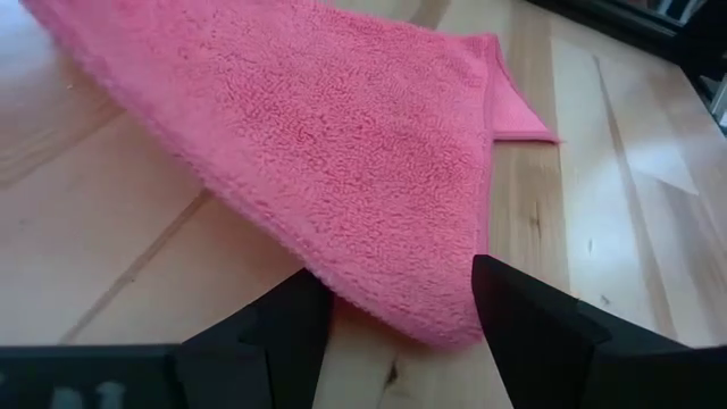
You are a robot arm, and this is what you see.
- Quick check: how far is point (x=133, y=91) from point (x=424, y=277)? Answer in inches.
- 4.0 inches
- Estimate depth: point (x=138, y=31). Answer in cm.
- 12.4 centimetres
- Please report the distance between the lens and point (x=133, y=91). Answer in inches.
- 4.3 inches
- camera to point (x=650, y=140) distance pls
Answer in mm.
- 226 millimetres
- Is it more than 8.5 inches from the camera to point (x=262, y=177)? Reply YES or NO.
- NO
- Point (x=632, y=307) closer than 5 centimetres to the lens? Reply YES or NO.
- NO
